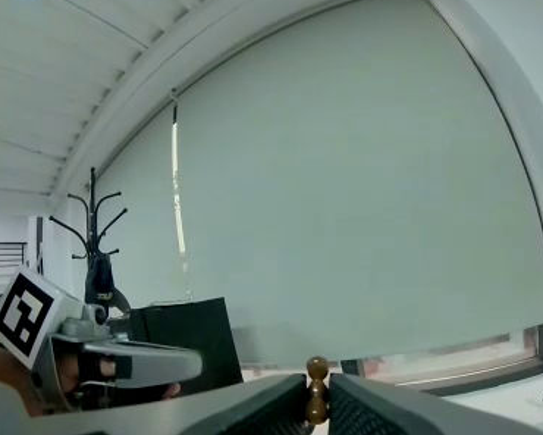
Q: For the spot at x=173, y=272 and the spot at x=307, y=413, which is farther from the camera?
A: The spot at x=173, y=272.
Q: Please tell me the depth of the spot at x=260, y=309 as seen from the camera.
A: 98.2 centimeters.
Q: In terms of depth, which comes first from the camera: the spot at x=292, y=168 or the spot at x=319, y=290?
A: The spot at x=319, y=290.
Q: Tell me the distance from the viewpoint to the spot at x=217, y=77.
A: 142.1 centimeters.
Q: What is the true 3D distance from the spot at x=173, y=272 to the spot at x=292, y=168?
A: 95.0 centimeters.
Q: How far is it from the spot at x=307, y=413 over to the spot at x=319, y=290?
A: 81.5 centimeters.
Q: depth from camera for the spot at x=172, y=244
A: 138.5 centimeters.
